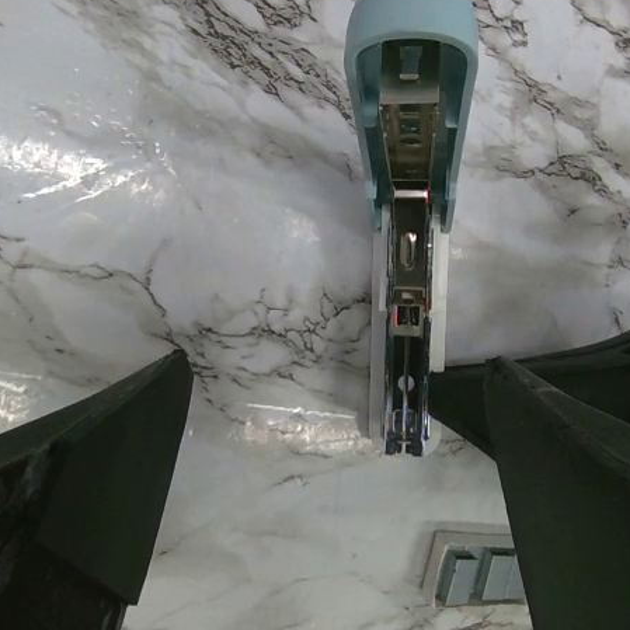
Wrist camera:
gap between jaw tips and the blue stapler? No need to be exact. Tell me briefly.
Answer:
Around 3 inches, I'd say.
